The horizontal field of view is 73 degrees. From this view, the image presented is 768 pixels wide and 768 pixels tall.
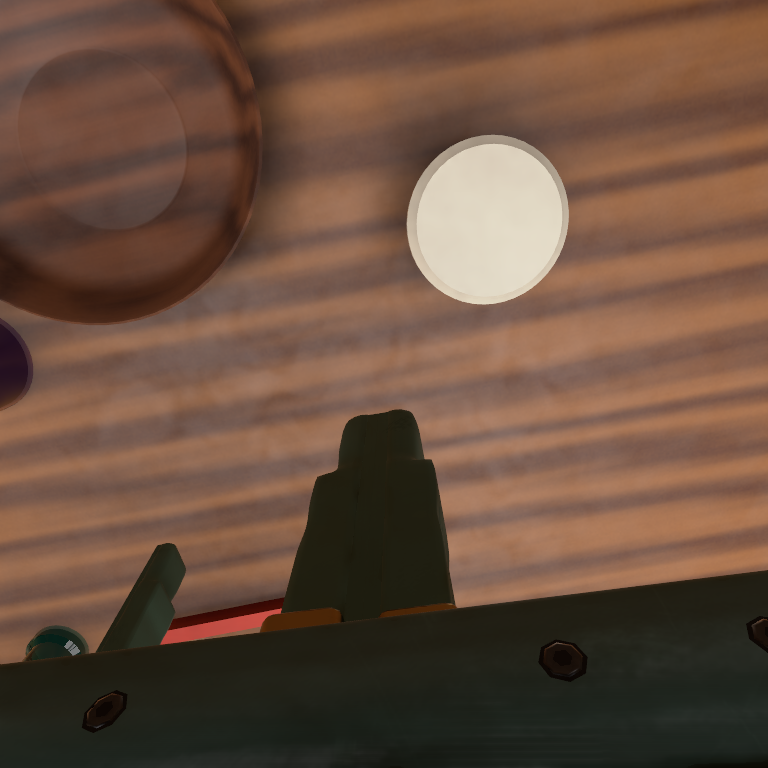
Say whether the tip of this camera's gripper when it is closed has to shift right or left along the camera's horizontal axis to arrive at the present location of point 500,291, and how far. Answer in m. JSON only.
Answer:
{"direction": "right", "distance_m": 0.079}

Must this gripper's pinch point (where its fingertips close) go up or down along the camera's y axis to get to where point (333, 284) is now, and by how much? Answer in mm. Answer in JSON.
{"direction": "up", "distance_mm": 100}

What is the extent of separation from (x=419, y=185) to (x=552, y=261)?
0.10m

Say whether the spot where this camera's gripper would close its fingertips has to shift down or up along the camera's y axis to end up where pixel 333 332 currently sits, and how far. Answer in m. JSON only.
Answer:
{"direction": "up", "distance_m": 0.061}

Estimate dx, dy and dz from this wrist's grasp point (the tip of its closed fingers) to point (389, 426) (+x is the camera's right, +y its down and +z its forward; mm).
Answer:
(1, -6, -15)

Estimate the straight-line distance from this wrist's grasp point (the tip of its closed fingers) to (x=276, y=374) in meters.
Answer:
0.32

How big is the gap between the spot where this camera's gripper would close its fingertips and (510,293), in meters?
0.24

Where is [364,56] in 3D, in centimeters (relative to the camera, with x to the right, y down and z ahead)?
(-1.4, -24.2, 38.6)

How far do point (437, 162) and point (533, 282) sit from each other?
0.335 feet

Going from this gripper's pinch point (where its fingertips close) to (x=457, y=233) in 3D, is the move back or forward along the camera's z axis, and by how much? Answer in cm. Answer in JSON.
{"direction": "forward", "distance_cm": 19.3}

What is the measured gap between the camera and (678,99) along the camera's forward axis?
0.40 m

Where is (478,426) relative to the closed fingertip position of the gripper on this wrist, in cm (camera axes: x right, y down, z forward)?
(8.5, 2.1, 32.1)

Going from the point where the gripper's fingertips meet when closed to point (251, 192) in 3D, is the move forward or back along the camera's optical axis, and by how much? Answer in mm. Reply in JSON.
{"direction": "forward", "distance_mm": 210}

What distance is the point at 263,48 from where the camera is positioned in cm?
38.4

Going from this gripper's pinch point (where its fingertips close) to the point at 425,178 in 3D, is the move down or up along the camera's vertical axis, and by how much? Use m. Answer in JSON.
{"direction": "up", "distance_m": 0.150}

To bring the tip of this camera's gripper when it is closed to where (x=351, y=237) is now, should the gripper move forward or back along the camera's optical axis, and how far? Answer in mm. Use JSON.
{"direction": "forward", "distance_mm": 271}

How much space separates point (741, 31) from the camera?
15.16 inches

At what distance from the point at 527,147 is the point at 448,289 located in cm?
10.1

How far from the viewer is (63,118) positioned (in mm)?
389

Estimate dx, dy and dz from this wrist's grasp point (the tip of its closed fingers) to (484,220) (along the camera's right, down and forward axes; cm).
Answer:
(6.6, -12.4, 19.1)
